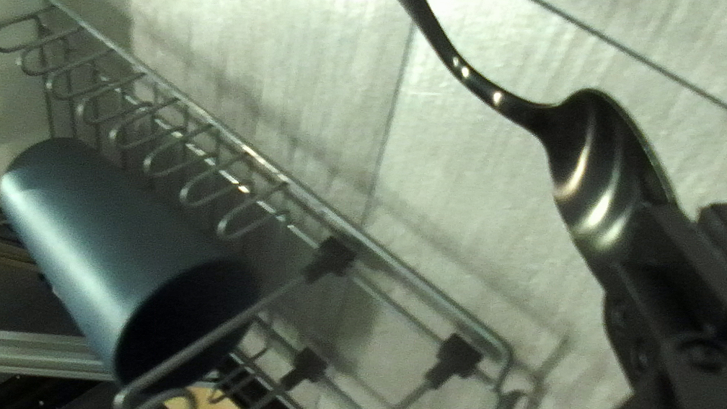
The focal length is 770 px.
### Work out how far the point at x=183, y=327 is from the camera's viewpoint. In m, please. Format: JSON
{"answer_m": 0.415}

### Depth estimate for the point at x=209, y=84, please. In m, please. Format: JSON
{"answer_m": 0.401}

### Which of the point at x=323, y=112 and the point at x=275, y=249 is the camera farther from? Format: JSON
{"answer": "point at x=275, y=249"}

### distance from camera to the point at x=720, y=160, in m? Format: JSON
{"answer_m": 0.234}

### Distance, the point at x=720, y=160 to the point at x=719, y=195, in m? Format: JSON
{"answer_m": 0.012}

### Who's closer to the camera, the point at x=719, y=195 or the point at x=75, y=14? Format: JSON
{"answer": "point at x=719, y=195"}

### How long would a straight line from the point at x=323, y=112 to the point at x=183, y=327 be, in m? Format: JSON
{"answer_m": 0.147}

